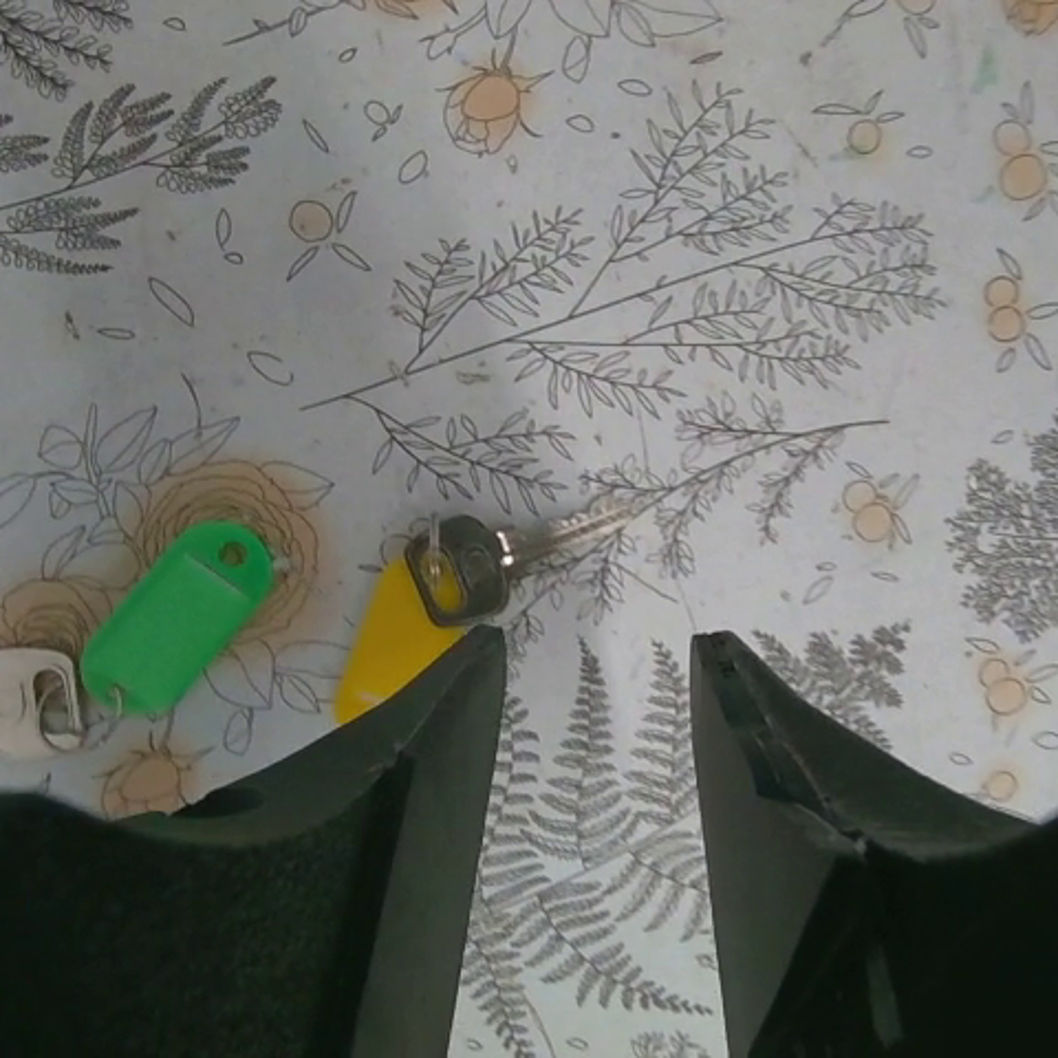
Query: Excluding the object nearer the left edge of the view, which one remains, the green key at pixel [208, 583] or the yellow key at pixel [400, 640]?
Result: The yellow key.
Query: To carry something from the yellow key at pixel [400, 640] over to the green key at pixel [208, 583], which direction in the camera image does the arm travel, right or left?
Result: Left.
